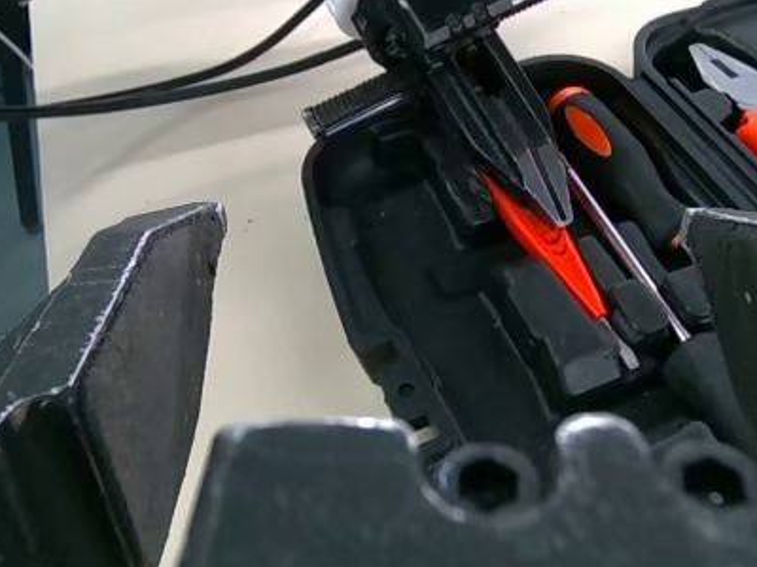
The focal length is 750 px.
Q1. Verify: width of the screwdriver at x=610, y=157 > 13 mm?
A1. Yes

